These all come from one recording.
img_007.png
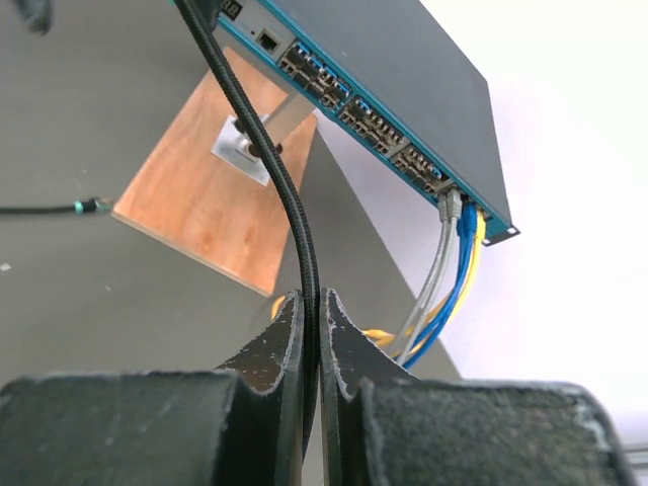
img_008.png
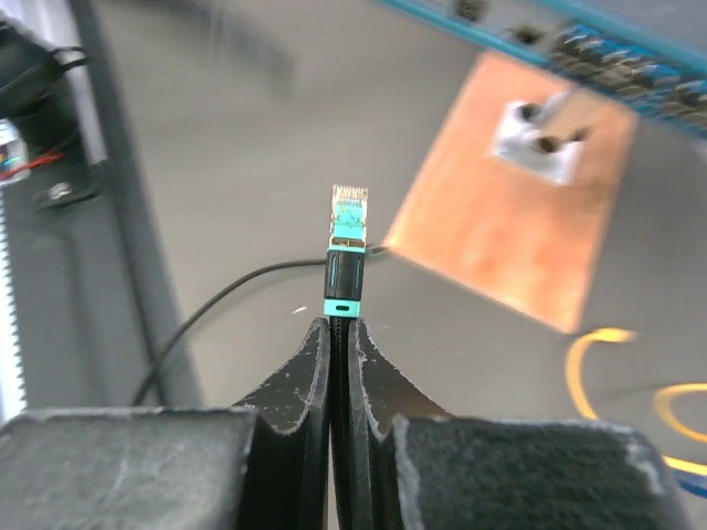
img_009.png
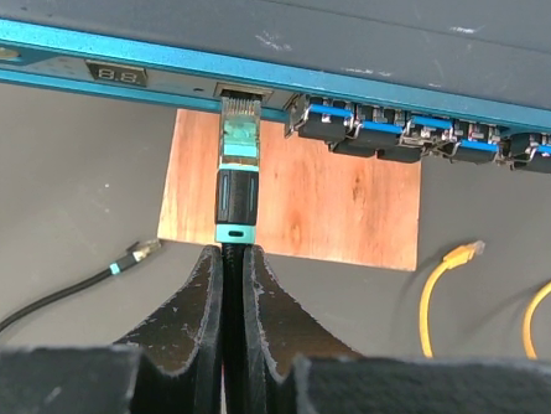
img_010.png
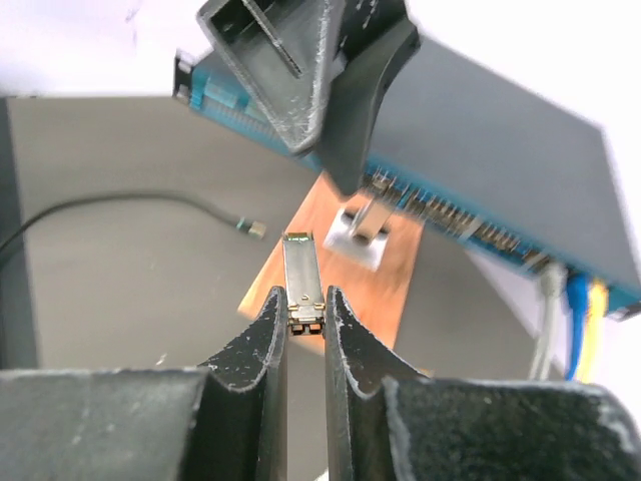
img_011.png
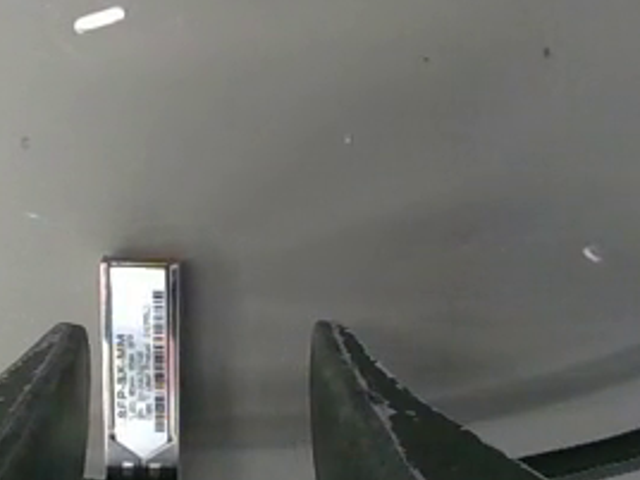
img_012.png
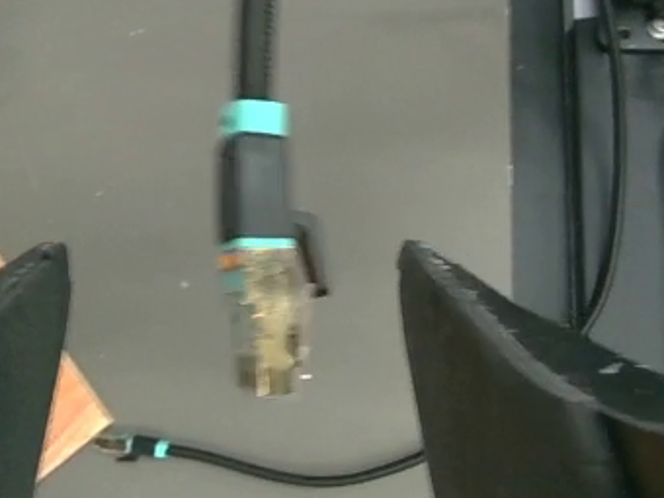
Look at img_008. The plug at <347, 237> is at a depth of 13.6 cm.
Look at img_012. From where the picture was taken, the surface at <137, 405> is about 45.6 cm away.
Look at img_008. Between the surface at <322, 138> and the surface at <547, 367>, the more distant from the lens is the surface at <322, 138>.
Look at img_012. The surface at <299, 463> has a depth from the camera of 45.5 cm.
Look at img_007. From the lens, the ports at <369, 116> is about 33.6 cm away.
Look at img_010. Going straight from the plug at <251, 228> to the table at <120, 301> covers 22.0 cm.
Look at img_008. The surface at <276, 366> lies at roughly 43.5 cm from the camera.
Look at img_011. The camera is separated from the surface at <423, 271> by 16.1 cm.
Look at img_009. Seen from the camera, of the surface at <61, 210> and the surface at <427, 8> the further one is the surface at <61, 210>.
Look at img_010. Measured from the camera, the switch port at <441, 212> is 34.2 cm away.
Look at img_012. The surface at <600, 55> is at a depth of 48.1 cm.
